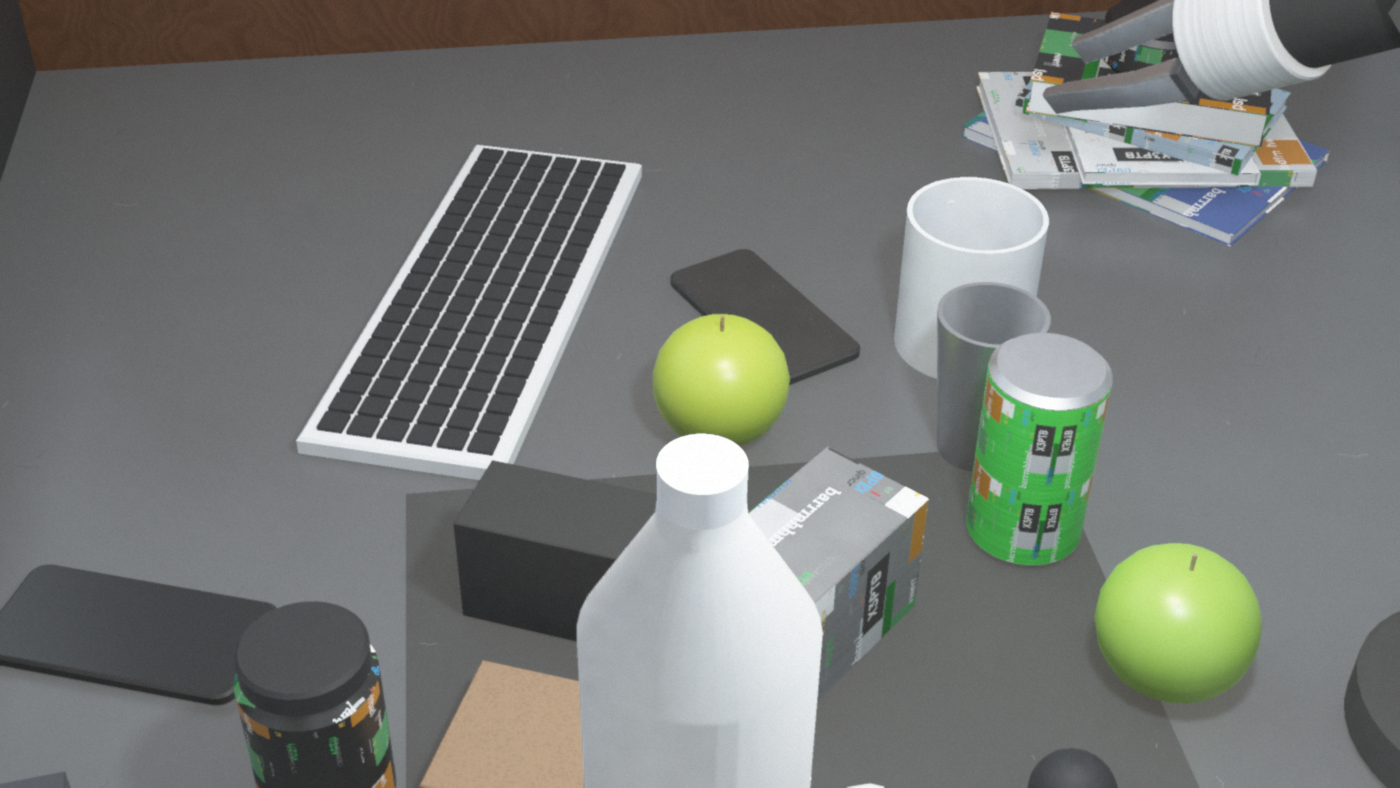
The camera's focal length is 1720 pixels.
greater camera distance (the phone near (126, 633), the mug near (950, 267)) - the mug
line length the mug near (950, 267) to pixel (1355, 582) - 30 cm
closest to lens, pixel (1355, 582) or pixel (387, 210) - pixel (1355, 582)
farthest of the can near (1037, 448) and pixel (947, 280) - pixel (947, 280)
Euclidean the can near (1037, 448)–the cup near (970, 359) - 8 cm
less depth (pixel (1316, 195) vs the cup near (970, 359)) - the cup near (970, 359)
